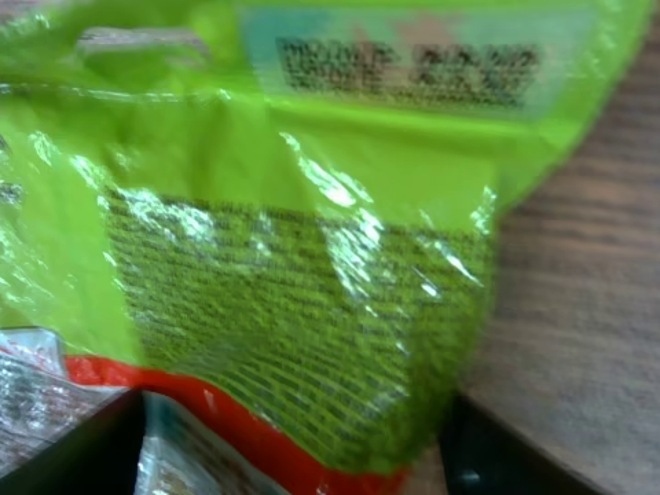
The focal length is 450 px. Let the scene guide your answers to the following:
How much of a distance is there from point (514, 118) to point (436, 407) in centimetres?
5.6

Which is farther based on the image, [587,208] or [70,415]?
[70,415]

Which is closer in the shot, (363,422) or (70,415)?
(363,422)

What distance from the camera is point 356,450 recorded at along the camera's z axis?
0.285 ft

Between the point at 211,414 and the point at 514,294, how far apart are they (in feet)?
0.215

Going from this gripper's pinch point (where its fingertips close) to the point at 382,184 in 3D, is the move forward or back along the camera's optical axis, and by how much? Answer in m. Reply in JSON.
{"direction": "back", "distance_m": 0.020}

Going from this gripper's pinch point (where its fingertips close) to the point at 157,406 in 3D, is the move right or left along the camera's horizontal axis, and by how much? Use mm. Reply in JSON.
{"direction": "left", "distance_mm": 29}

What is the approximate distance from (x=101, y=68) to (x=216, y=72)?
2.4 centimetres

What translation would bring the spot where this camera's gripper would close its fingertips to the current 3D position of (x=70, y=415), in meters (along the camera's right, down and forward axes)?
(-0.060, 0.010, 0.016)

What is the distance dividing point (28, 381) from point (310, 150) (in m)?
0.097

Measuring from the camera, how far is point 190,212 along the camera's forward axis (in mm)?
78

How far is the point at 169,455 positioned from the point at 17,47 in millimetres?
92

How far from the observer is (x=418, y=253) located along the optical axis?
76 mm

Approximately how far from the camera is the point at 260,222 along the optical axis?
0.252 feet

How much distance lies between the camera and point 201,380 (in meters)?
0.089

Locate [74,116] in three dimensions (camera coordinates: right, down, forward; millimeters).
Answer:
(-50, -26, 82)

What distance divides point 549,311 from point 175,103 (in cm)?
8.0

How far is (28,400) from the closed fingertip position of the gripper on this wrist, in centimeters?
7.5

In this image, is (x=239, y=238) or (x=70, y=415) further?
(x=70, y=415)

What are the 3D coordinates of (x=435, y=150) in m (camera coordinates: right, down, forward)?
(0.017, -0.016, 0.073)

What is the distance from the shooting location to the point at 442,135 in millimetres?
73

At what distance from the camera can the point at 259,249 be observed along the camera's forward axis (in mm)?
78

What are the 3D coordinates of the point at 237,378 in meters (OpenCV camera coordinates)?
(-0.019, 0.026, 0.088)

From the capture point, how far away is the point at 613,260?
3.28 inches

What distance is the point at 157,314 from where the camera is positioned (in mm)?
86
